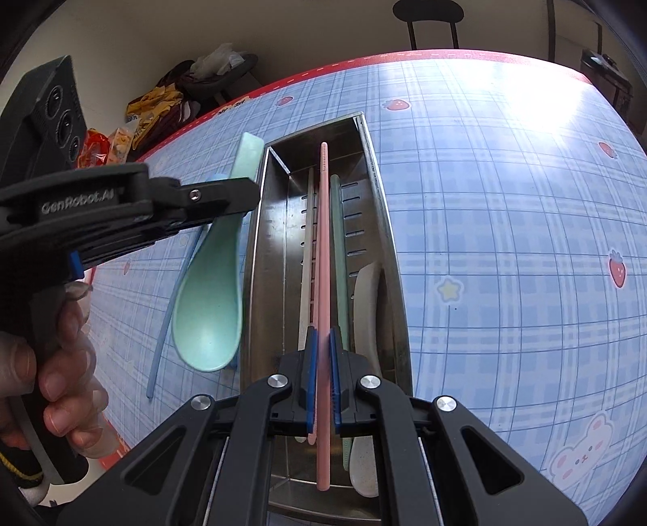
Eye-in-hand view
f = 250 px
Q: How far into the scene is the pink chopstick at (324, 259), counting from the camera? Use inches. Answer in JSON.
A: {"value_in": 5.3}
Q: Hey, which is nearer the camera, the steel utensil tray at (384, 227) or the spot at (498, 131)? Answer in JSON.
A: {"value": "steel utensil tray at (384, 227)"}
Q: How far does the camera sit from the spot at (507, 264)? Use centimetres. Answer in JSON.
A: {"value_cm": 13.3}
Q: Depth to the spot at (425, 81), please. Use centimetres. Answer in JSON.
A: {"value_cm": 22.6}
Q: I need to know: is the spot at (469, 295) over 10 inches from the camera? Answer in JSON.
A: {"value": false}
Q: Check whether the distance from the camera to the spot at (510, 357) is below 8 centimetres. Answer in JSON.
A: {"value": false}
